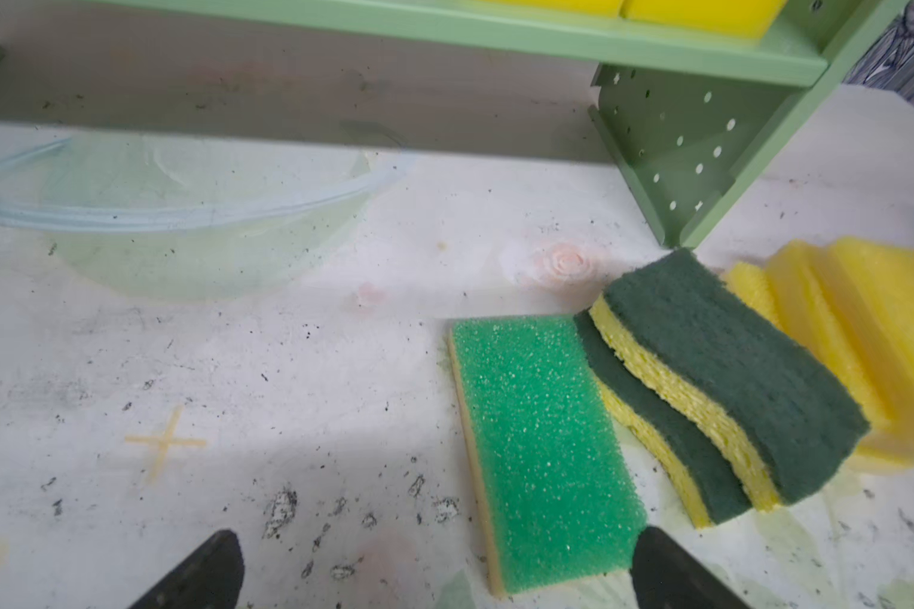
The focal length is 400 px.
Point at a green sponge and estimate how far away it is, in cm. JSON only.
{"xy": [559, 506], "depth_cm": 16.7}
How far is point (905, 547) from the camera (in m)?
0.201
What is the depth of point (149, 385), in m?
0.189
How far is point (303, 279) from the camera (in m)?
0.235
